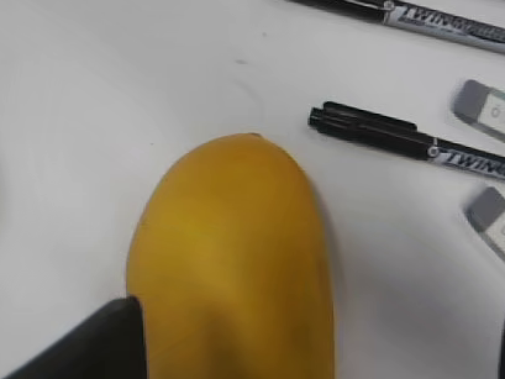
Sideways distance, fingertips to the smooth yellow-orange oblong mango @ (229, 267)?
24 millimeters left, approximately.
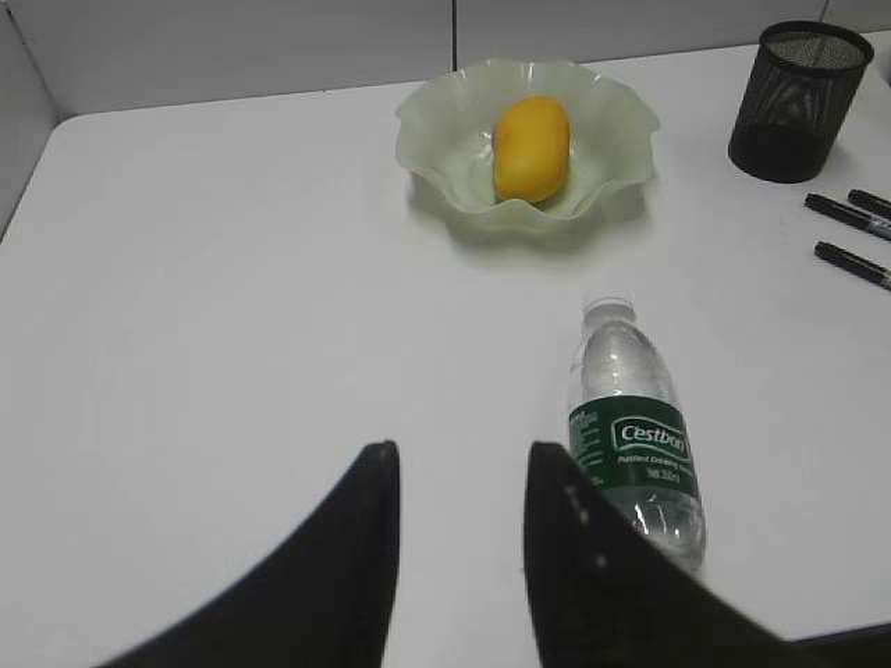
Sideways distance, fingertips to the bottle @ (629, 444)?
89 millimeters right, approximately.
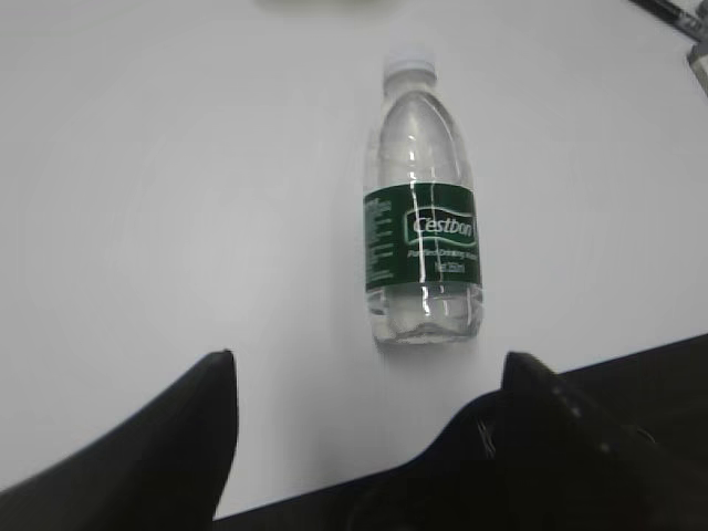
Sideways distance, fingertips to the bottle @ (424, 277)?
31 millimeters right, approximately.
